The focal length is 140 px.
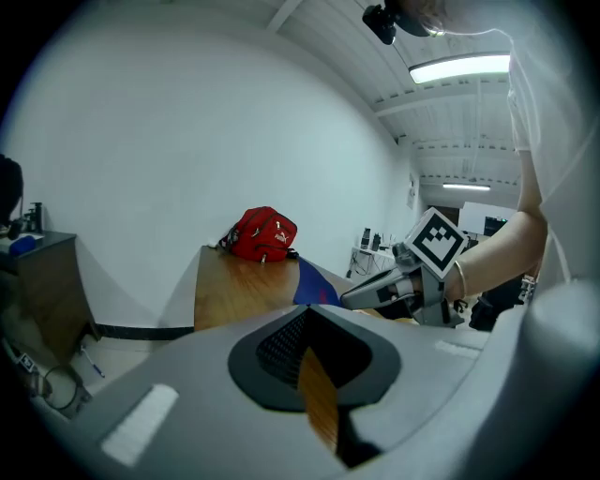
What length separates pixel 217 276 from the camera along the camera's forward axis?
46.5cm

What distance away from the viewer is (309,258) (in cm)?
128.9

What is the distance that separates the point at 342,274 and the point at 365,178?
119.9 cm

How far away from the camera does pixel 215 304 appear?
0.315 m

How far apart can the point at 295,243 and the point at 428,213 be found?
1.043 metres

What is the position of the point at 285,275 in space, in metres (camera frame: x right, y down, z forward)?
(-0.075, 0.157, 0.607)

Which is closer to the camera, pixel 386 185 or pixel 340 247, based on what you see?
pixel 340 247

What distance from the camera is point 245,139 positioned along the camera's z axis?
2.483ft

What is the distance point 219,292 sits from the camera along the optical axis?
1.223 feet

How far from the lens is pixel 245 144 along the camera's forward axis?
0.767 metres

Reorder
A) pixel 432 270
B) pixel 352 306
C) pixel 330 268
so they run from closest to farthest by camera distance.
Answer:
pixel 432 270
pixel 352 306
pixel 330 268

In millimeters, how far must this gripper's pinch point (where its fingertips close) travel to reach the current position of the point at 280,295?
355

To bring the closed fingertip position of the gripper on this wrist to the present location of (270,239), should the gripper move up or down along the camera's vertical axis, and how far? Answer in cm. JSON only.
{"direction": "up", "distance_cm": 5.2}

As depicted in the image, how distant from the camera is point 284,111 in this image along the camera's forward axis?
2.766 feet

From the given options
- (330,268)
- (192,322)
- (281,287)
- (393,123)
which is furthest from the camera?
(393,123)

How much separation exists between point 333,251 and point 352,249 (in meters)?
0.348

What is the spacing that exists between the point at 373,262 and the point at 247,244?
5.299 feet

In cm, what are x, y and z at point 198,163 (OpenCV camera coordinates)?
(-59.5, -43.3, 64.4)

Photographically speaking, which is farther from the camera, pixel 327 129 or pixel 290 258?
pixel 327 129

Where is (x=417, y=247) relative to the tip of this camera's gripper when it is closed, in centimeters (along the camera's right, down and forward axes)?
(12.9, -4.4, 3.2)

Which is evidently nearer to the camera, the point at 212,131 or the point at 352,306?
the point at 352,306

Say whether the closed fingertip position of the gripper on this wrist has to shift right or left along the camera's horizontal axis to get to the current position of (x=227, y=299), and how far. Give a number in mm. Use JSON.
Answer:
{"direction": "left", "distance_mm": 217}

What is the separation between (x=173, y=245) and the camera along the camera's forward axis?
0.655 meters

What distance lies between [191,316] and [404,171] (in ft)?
10.751

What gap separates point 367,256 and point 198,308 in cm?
177.9

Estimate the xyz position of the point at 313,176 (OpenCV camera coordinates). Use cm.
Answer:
(9.2, -52.5, 112.6)

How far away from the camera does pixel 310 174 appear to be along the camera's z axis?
1.105m
